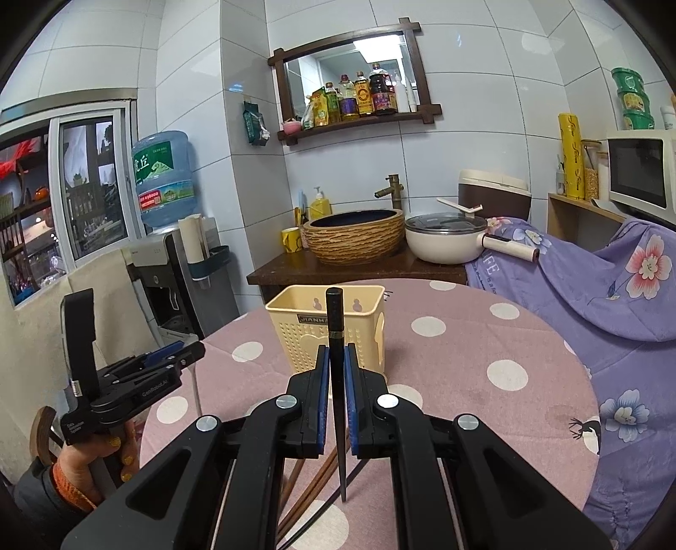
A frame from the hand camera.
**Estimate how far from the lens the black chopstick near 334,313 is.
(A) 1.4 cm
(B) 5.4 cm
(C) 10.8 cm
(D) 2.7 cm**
(C) 10.8 cm

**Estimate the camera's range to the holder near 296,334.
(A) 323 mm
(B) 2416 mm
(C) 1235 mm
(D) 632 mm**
(A) 323 mm

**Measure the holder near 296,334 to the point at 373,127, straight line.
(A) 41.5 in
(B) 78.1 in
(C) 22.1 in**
(A) 41.5 in

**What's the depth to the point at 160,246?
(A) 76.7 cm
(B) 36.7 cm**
(A) 76.7 cm

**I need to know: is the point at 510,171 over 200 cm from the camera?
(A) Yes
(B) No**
(B) No

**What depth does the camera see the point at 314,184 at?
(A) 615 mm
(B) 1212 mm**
(B) 1212 mm

